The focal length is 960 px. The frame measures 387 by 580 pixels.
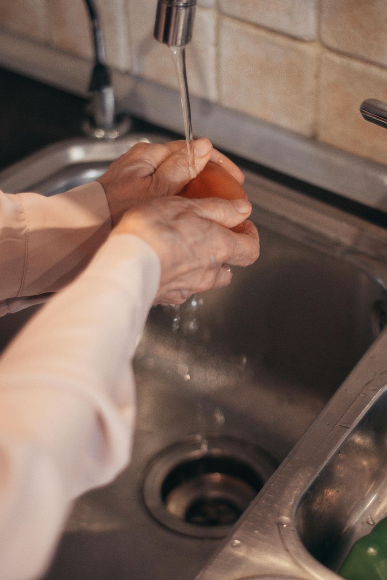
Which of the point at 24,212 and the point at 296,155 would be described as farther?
the point at 296,155

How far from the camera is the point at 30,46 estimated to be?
132 cm

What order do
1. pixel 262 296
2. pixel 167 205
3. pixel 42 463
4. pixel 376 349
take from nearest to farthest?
1. pixel 42 463
2. pixel 167 205
3. pixel 376 349
4. pixel 262 296

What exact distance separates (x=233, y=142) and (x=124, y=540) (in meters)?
0.48

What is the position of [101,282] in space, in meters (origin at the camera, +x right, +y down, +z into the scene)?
(-0.05, 0.00, 0.58)

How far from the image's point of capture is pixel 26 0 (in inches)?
51.4

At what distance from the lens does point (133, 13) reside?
1.19 meters

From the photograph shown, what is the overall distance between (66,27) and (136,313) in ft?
2.61

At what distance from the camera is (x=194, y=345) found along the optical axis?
3.66 feet

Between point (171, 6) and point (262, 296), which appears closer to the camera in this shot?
point (171, 6)

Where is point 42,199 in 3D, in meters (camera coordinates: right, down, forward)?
(-0.13, -0.08, 0.83)

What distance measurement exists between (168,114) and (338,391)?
1.64 ft

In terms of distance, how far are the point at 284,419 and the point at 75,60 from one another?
557 millimetres

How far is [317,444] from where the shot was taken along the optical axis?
780 mm

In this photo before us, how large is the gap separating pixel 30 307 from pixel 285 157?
0.36 m

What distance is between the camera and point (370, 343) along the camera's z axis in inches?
38.5

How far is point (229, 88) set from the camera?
3.74 feet

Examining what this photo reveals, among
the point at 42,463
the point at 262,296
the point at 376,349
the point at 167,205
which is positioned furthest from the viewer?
the point at 262,296

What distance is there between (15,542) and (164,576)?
0.47 m

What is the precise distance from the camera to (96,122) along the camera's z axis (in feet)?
3.88

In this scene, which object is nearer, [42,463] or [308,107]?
[42,463]

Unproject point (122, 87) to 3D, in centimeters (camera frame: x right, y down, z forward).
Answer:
(-9, -26, 123)

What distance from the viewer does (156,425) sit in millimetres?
1093
